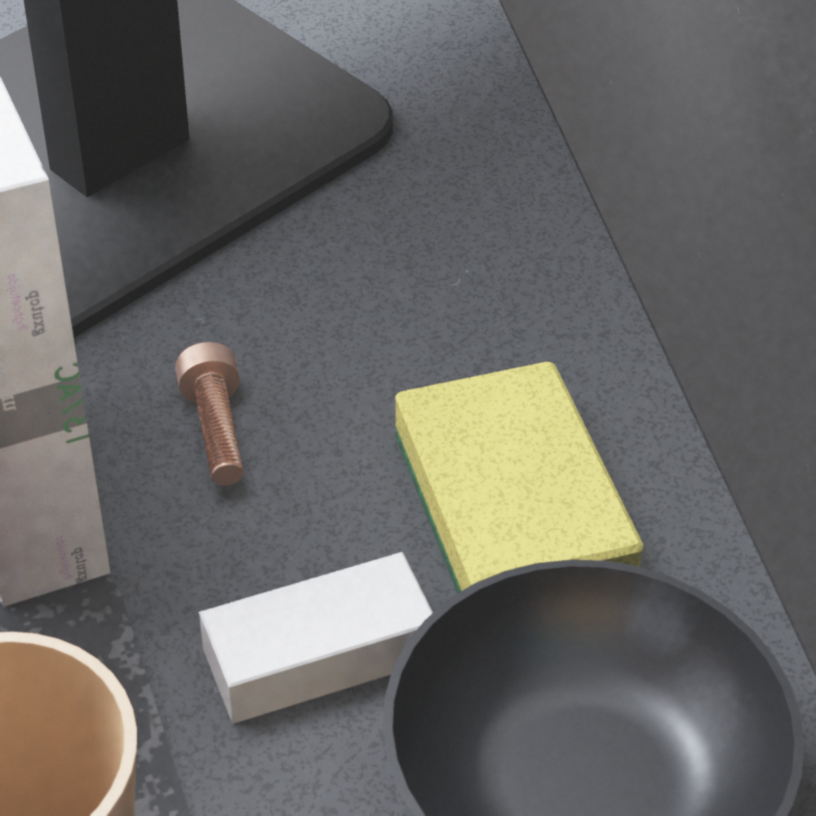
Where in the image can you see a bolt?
(211, 393)

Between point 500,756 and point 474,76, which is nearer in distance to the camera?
point 500,756

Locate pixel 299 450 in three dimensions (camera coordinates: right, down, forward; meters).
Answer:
(-0.040, 0.015, 0.724)

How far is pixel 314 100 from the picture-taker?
852mm

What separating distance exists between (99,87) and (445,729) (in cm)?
30.6

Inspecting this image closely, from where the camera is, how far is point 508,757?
62.8 centimetres

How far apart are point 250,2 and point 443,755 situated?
43.3 centimetres

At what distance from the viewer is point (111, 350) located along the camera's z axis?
759 millimetres

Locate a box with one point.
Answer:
(312, 636)

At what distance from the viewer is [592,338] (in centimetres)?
76.7

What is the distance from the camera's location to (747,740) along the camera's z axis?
618 mm

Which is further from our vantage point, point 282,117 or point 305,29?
point 305,29

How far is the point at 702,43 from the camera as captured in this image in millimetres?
1091

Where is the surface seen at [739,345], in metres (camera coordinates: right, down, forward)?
(0.188, -0.035, 1.112)

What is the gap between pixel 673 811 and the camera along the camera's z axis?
0.615 meters

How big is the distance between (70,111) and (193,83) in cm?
9.5

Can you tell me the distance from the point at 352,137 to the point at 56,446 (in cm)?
26.0

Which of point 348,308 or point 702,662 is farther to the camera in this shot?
point 348,308

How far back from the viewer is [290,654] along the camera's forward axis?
63.3 cm
